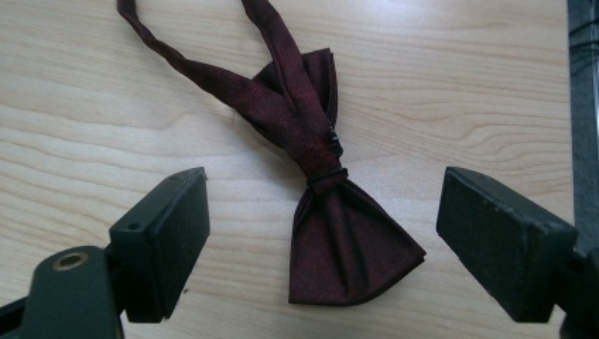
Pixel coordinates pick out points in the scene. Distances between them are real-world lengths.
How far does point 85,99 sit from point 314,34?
132 millimetres

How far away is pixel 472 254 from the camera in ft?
0.265

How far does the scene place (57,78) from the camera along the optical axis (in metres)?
0.170

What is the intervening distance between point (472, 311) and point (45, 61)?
0.255 m

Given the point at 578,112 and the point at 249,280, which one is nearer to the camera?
the point at 249,280

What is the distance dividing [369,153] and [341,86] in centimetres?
4.0

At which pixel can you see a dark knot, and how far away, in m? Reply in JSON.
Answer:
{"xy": [325, 173], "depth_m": 0.129}

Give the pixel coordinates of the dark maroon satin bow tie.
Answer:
(339, 239)

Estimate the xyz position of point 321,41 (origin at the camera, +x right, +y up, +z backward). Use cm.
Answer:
(1.3, 7.3, -17.5)

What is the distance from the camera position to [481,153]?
15.4 cm

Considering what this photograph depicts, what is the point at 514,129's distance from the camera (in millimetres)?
157

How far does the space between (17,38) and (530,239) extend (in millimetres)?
257

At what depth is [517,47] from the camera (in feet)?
0.563

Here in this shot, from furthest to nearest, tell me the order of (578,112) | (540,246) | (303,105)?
(578,112)
(303,105)
(540,246)

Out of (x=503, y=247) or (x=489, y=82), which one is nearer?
(x=503, y=247)

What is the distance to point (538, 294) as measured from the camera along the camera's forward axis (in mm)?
66

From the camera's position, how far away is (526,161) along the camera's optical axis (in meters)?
0.152

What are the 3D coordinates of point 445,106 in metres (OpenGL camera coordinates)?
(0.077, 0.033, -0.161)

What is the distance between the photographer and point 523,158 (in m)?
0.152
